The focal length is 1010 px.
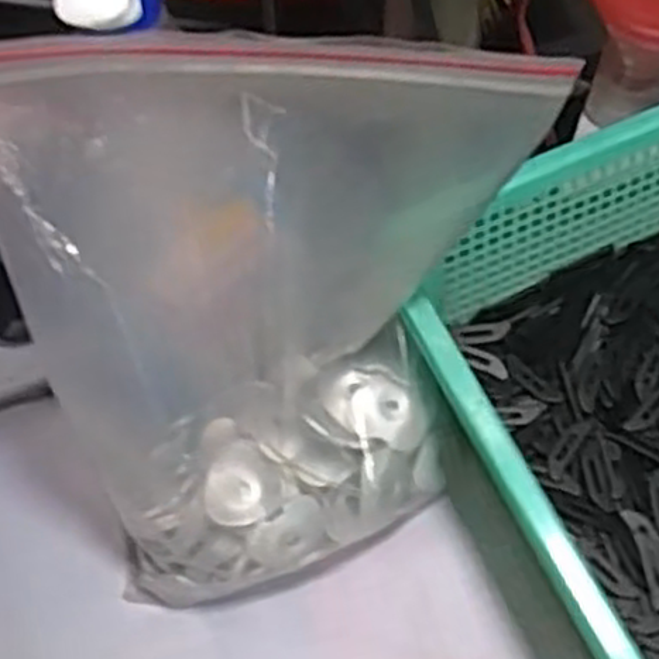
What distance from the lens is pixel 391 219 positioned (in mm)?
377

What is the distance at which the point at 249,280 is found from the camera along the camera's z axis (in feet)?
1.365

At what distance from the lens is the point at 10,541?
48.4 centimetres

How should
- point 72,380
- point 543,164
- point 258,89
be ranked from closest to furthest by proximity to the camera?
point 258,89 < point 72,380 < point 543,164

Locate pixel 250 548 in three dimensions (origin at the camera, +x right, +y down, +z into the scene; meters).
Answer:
(-0.033, 0.092, 0.419)

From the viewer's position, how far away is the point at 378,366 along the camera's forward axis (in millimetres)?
445

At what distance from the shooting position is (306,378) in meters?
0.454

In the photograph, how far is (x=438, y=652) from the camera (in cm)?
44.7

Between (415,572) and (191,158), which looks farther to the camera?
(415,572)

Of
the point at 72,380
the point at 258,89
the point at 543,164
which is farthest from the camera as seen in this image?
the point at 543,164

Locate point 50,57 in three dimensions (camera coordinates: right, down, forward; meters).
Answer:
(-0.082, -0.080, 0.295)

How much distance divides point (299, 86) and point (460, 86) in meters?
0.051

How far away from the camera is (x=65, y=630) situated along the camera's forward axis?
468mm

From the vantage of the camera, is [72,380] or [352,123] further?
[72,380]

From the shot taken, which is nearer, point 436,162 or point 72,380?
point 436,162

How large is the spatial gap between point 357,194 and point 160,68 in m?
0.092

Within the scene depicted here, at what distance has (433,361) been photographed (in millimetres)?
412

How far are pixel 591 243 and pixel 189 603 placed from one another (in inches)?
10.34

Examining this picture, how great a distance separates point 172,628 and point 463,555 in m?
0.139

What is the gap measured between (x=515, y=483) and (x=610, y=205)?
6.83 inches

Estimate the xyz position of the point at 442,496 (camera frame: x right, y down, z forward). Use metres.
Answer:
(0.054, 0.080, 0.480)

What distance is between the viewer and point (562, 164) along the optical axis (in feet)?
1.486
